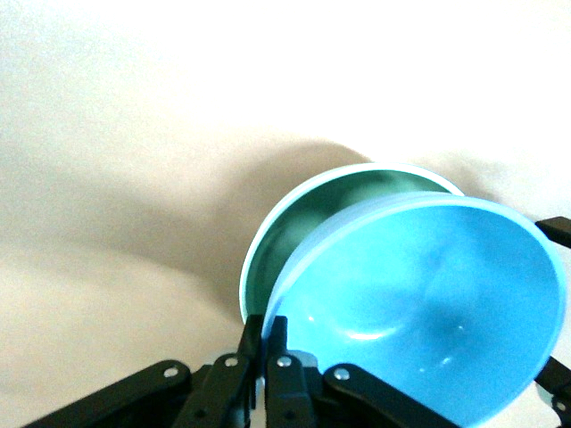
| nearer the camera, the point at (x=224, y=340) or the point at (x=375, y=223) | The point at (x=375, y=223). |
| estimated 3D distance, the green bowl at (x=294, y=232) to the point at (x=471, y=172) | 122 millimeters. |
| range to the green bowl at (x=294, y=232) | 198 millimeters. |
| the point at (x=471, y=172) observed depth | 221 millimeters. |
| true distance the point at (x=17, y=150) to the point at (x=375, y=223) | 194 millimeters. |
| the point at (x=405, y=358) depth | 188 millimeters. |
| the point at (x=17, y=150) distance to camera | 186 millimeters. |
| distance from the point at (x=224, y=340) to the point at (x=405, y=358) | 121 millimeters. |
